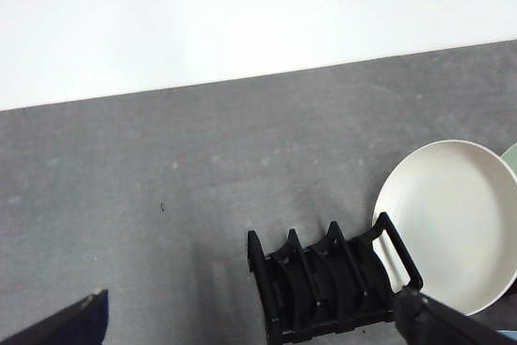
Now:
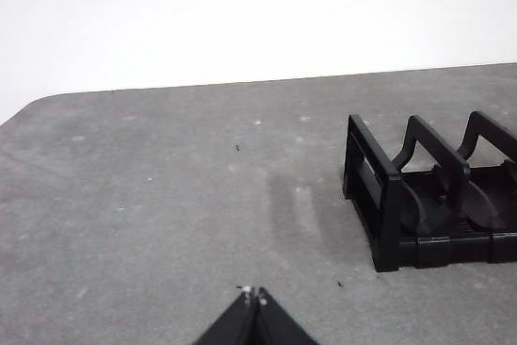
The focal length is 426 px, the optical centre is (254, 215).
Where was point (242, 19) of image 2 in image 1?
[145, 36]
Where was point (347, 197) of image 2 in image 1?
[250, 270]
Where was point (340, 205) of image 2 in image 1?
[246, 281]
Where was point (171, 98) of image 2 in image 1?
[88, 123]
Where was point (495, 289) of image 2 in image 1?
out of view
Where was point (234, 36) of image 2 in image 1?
[138, 51]
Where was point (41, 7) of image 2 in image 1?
out of view
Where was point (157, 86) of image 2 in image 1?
[68, 98]
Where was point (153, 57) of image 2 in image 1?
[60, 75]
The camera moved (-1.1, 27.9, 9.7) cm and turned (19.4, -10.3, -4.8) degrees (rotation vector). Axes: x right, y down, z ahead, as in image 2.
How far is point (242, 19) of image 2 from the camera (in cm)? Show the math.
Match in image 1: (145, 36)
Lens distortion: small
Without the rotation = (145, 36) rotated by (-19.4, 10.3, 4.8) degrees = (238, 188)
Parallax in y = 188 - 19 = 169 px
Pixels from centre = 188 - 215 = -27 px
Depth = (focal length · move down - pixels from centre · move ahead) / parallax = (426 · 27.9 - (-27) · 9.7) / 169 = (11885.4 - (-261.9)) / 169 = 12147.3 / 169 = 71.9 cm
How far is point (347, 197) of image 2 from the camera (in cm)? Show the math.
Match in image 1: (250, 270)
Lens distortion: small
Without the rotation = (250, 270) rotated by (-19.4, 10.3, 4.8) degrees = (320, 435)
Parallax in y = 435 - 197 = 238 px
Pixels from centre = 435 - 215 = 220 px
Depth = (focal length · move down - pixels from centre · move ahead) / parallax = (426 · 27.9 - 220 · 9.7) / 238 = (11885.4 - 2134) / 238 = 9751.4 / 238 = 41.0 cm
